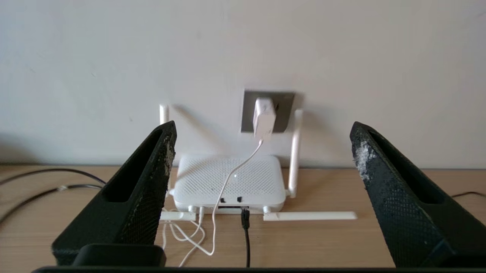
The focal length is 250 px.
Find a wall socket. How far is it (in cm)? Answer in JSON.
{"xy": [282, 98], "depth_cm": 41.8}
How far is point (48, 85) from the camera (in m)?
0.392
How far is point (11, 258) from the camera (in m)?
0.407
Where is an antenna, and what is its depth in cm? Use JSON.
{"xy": [299, 113], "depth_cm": 43.4}
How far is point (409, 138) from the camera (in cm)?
52.3
